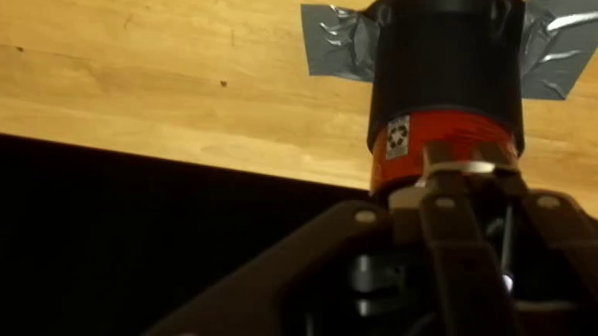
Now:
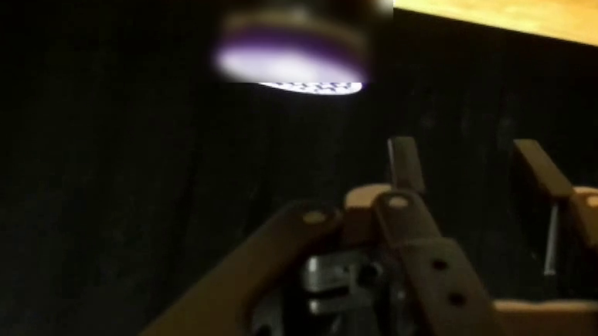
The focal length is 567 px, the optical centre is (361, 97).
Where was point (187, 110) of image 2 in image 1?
hidden
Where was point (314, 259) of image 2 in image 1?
on the gripper
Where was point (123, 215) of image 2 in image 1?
out of view
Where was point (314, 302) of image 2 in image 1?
on the gripper
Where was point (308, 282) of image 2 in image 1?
on the gripper
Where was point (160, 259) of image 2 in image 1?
out of view
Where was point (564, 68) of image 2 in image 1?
hidden
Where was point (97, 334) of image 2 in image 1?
out of view
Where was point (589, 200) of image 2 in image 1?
on the gripper
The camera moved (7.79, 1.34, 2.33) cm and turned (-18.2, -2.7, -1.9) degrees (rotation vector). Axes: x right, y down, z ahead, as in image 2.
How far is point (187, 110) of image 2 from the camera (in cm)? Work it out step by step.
Same point in image 1: hidden, so can't triangulate
Estimated depth ≈ 70.9 cm
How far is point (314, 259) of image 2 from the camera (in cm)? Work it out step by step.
Same point in image 1: it moves with the camera, so can't triangulate
Estimated depth ≈ 11.0 cm
